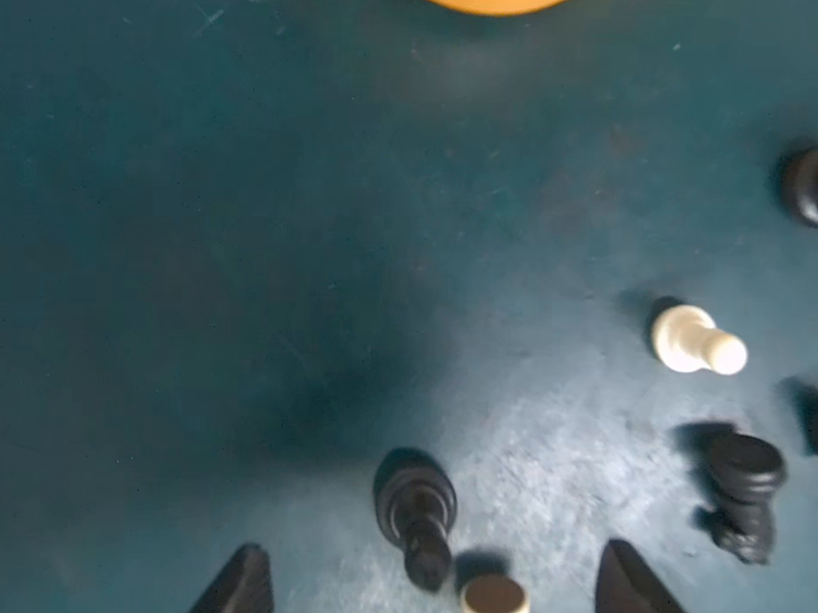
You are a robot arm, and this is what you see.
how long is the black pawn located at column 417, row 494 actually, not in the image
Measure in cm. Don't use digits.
Three centimetres
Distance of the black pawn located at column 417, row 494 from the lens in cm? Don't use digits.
Fourteen centimetres
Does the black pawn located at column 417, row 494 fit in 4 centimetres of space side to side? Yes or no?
Yes
